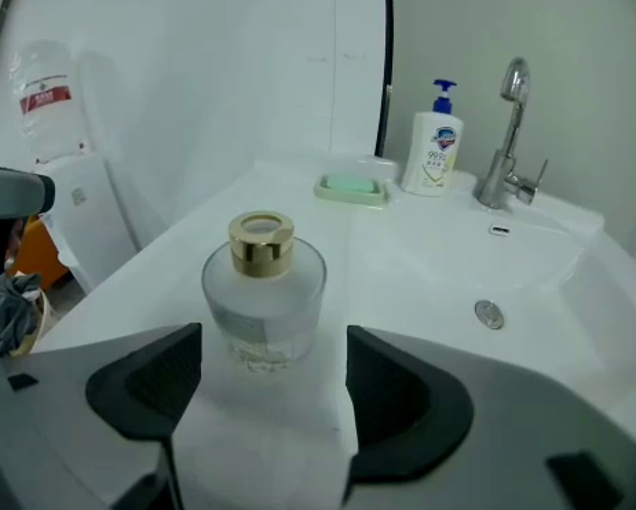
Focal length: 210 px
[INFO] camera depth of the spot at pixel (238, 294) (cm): 9.7
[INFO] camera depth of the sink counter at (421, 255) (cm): 30.5
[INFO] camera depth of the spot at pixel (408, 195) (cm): 37.6
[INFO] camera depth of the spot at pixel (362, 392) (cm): 8.1
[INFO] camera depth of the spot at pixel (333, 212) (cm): 34.2
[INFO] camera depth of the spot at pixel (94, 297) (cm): 12.0
